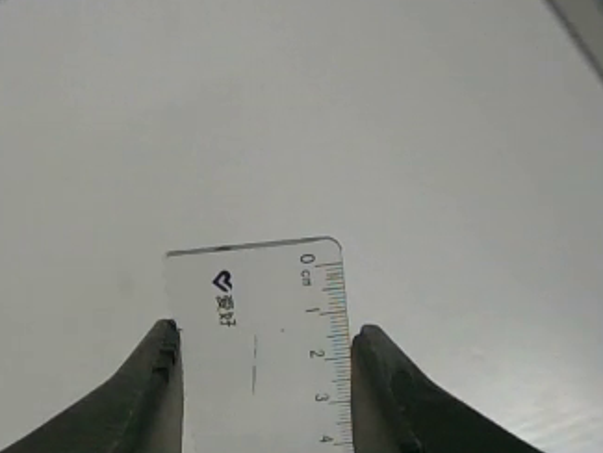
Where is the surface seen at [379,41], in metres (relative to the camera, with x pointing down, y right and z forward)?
(-0.104, 0.044, 0.412)

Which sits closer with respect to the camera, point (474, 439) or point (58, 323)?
point (474, 439)

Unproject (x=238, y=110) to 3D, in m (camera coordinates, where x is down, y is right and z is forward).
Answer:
(-0.065, -0.035, 0.406)

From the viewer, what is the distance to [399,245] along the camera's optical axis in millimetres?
367

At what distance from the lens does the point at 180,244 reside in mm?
381

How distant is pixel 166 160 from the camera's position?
1.313 feet

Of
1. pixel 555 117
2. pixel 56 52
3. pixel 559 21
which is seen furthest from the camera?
pixel 56 52

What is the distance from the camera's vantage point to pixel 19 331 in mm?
374

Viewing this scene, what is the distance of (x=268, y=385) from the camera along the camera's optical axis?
152mm

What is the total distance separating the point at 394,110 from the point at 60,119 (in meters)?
0.191

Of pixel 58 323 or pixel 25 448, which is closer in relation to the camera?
pixel 25 448

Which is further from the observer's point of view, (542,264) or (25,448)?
(542,264)

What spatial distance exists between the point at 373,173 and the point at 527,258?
8.8 centimetres

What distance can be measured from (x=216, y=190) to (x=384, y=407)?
11.75 inches

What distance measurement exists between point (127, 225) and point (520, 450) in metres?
0.327

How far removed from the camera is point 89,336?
0.368 m

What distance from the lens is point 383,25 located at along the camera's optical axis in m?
0.416

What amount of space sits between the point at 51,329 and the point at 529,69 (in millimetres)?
287

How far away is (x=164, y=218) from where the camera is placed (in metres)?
0.388

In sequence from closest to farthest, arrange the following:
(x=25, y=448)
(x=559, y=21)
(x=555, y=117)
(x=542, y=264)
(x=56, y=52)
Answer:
(x=25, y=448) < (x=542, y=264) < (x=555, y=117) < (x=559, y=21) < (x=56, y=52)

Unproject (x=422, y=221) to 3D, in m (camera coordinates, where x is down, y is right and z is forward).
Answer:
(-0.002, 0.060, 0.370)

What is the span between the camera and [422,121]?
15.37 inches
